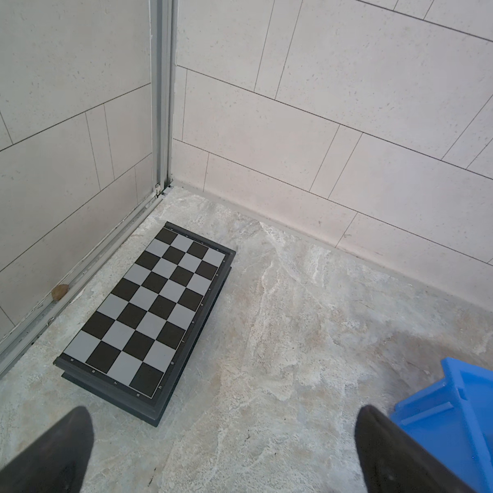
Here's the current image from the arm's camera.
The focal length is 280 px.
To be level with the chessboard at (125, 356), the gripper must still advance 157 millimeters.
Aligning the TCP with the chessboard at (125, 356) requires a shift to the left.
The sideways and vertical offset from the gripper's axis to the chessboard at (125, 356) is 111 millimeters left and 140 millimeters down.
